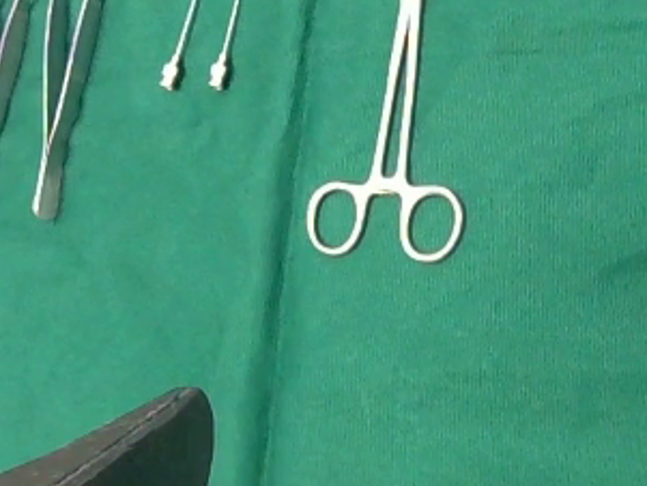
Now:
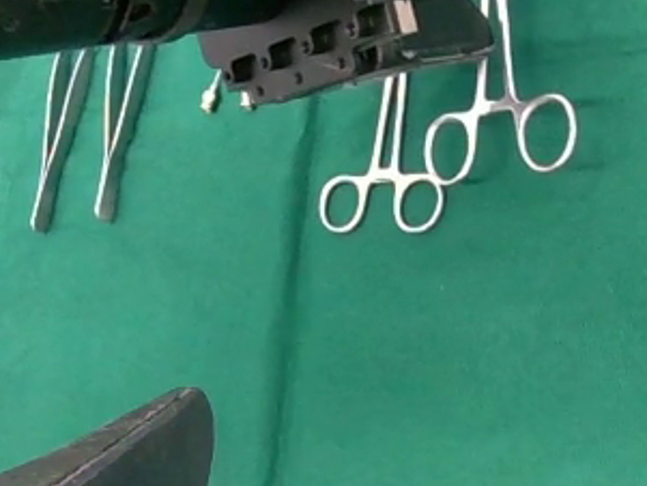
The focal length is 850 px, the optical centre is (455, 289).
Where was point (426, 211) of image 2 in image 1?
[441, 235]
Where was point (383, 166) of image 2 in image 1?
[387, 173]
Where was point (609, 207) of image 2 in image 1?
out of view
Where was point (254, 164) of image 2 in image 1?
[227, 160]
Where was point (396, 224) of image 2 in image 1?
[403, 249]
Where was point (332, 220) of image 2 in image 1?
[322, 238]
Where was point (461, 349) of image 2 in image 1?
[481, 410]
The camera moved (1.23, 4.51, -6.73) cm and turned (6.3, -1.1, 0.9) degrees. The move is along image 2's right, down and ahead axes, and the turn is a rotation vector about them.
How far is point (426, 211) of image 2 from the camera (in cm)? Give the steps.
Match in image 1: (441, 235)
Lens distortion: small
With the camera's turn undone = (441, 235) rotated by (-6.3, 1.1, -0.9) degrees = (457, 329)
Disparity in y = 329 − 211 = 118 px
Pixels from centre = 329 − 289 = 40 px
Depth = (focal length × move down − pixels from centre × move ahead) / disparity = (850 × 4.51 − 40 × (-6.73)) / 118 = (3833.5 − (-269.2)) / 118 = 4102.7 / 118 = 34.8 cm
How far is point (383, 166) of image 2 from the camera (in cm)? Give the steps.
Match in image 1: (387, 173)
Lens distortion: small
With the camera's turn undone = (387, 173) rotated by (-6.3, 1.1, -0.9) degrees = (403, 268)
Disparity in y = 268 − 166 = 102 px
Pixels from centre = 268 − 289 = -21 px
Depth = (focal length × move down − pixels from centre × move ahead) / disparity = (850 × 4.51 − (-21) × (-6.73)) / 102 = (3833.5 − 141.33) / 102 = 3692.17 / 102 = 36.2 cm
